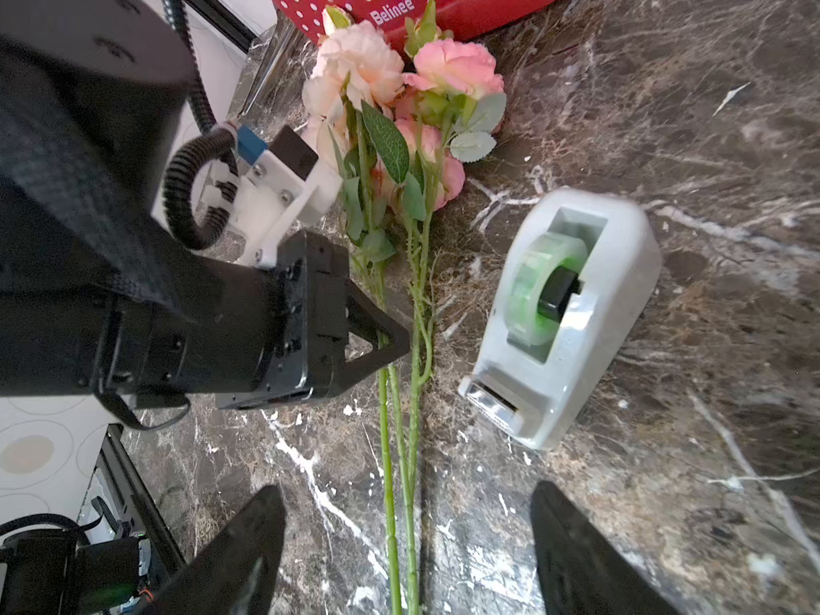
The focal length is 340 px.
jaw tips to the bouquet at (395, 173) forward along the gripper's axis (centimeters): 16
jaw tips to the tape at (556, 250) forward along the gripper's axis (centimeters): 8
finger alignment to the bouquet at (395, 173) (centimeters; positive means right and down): -1, -6
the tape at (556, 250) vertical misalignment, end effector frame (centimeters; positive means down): -4
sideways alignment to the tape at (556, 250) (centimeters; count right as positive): +6
